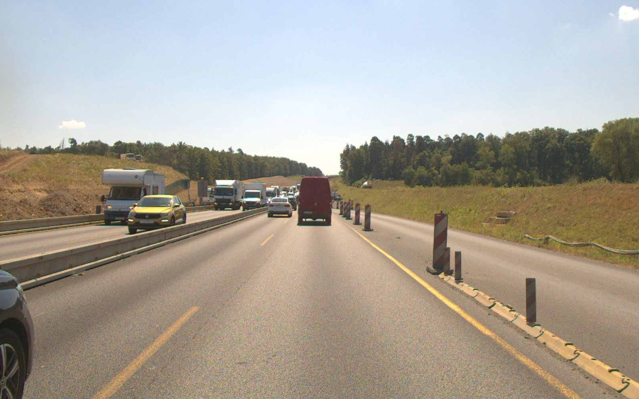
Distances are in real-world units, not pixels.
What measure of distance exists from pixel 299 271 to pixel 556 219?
21.3 meters

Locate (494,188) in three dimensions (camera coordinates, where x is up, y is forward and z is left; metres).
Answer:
(0.91, 56.10, -15.25)

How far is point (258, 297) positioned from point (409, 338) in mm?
3446

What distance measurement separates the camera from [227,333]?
7376mm

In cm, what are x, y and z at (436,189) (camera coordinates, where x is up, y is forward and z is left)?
(113, 7365, -1340)

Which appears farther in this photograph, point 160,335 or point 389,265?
point 389,265

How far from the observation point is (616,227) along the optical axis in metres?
25.0

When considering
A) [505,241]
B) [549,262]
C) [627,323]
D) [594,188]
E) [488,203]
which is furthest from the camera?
[488,203]

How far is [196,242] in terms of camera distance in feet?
71.5

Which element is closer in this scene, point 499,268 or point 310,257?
point 499,268

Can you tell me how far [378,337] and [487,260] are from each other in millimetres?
10006

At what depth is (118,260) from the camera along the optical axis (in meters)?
15.5

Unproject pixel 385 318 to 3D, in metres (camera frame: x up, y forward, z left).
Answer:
(-1.45, 8.22, -0.84)

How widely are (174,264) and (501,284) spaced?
7.40 m

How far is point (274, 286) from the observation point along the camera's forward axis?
1119 centimetres

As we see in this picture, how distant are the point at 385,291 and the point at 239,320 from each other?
11.1ft

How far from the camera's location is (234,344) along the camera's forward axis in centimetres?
681

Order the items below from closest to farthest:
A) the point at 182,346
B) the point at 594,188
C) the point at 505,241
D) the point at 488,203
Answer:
the point at 182,346 → the point at 505,241 → the point at 594,188 → the point at 488,203

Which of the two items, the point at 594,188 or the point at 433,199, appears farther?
the point at 433,199

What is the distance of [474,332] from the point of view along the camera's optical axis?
24.9 feet

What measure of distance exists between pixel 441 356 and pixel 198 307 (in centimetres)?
400

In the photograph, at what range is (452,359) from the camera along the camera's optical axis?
20.6ft

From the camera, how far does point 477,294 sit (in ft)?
33.4
